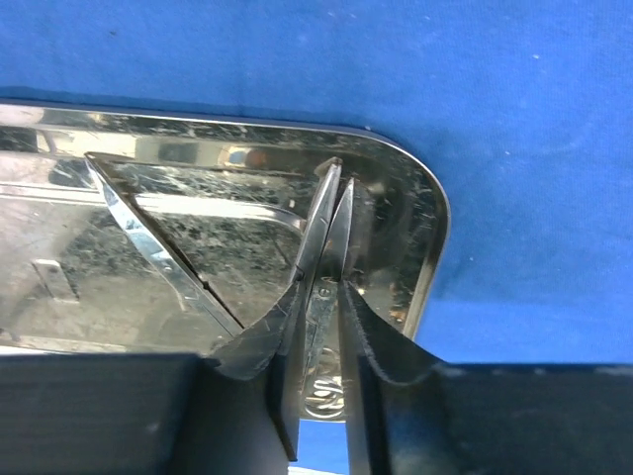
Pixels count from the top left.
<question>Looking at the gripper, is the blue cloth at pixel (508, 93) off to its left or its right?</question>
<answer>right</answer>
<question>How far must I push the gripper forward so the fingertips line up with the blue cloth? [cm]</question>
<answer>1.1</answer>
